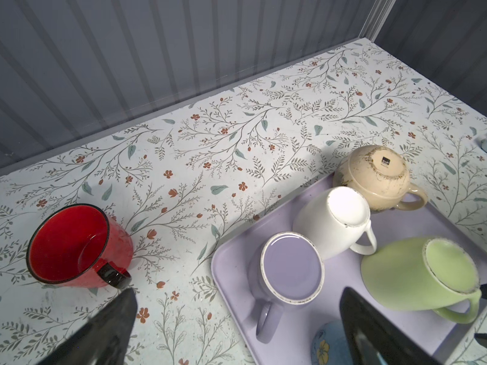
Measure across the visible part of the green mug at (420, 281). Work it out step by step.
Actual size ≈ 9.1 cm
Opposite edges: (414, 310), (430, 236)
Size in the image = √((430 - 414)² + (310 - 236)²) = 76 px
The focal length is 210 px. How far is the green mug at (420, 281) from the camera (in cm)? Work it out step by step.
Distance = focal length · actual size / size in the image = 210 · 9.1 / 76 = 25.1 cm
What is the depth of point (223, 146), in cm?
42.4
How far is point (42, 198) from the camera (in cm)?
35.6
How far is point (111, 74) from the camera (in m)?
0.389
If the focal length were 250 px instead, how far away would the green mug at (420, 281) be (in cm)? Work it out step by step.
Distance = focal length · actual size / size in the image = 250 · 9.1 / 76 = 29.9 cm
